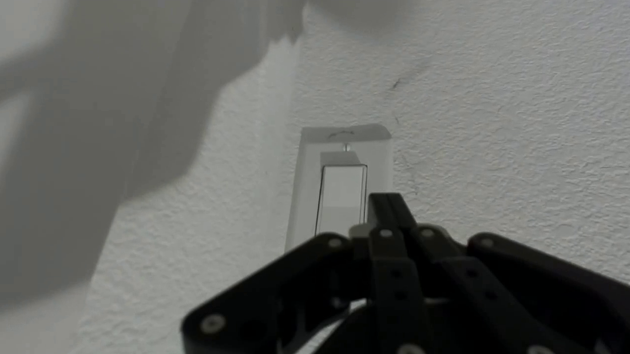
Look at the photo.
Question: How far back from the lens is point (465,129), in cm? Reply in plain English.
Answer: From where the picture was taken, point (465,129) is about 25.8 cm away.

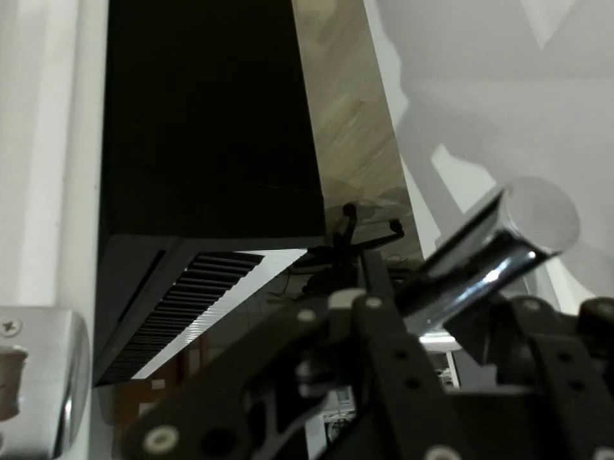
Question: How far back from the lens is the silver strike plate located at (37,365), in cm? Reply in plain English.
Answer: From where the picture was taken, the silver strike plate located at (37,365) is about 18.4 cm away.

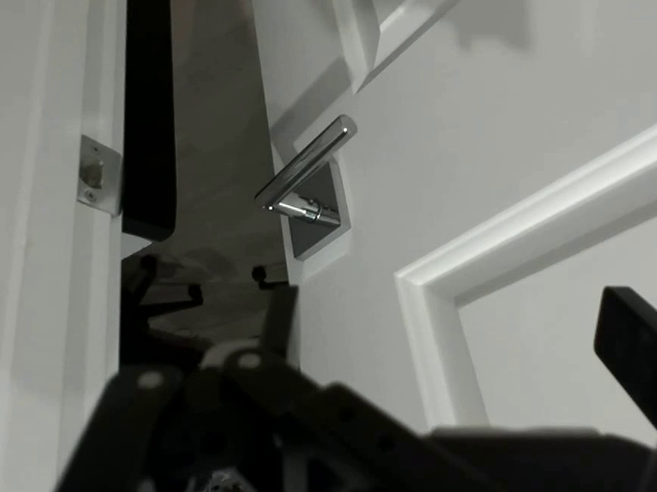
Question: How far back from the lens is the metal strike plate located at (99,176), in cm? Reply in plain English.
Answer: From where the picture was taken, the metal strike plate located at (99,176) is about 40.8 cm away.

